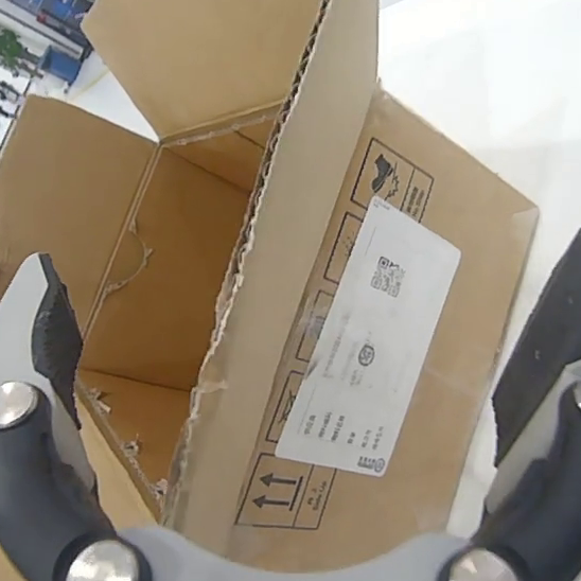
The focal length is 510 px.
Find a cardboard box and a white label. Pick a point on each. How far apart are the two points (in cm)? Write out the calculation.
Cardboard box: pixel (199, 250), depth ≈ 54.1 cm
White label: pixel (350, 406), depth ≈ 23.9 cm
Difference across the image ≈ 15.3 cm
Depth difference = 54.1 − 23.9 = 30.2 cm
Distance = √(difference across the image² + depth difference²) = √(15.3² + 30.2²) = 33.9 cm
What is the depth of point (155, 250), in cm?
51.7
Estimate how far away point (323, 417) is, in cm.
23.1
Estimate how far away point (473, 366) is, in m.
0.29
